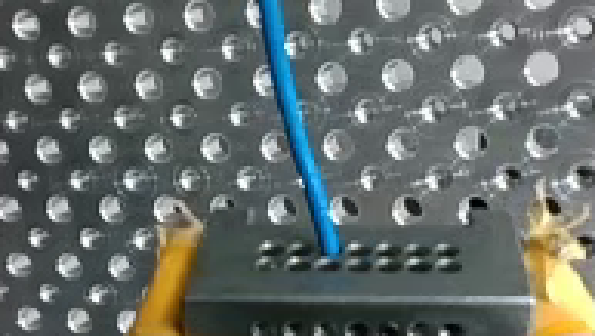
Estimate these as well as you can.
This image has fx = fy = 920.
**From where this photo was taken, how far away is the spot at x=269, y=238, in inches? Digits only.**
5

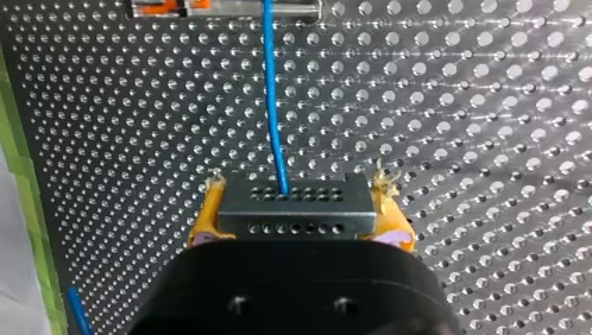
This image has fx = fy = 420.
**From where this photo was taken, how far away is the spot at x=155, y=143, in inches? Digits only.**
17

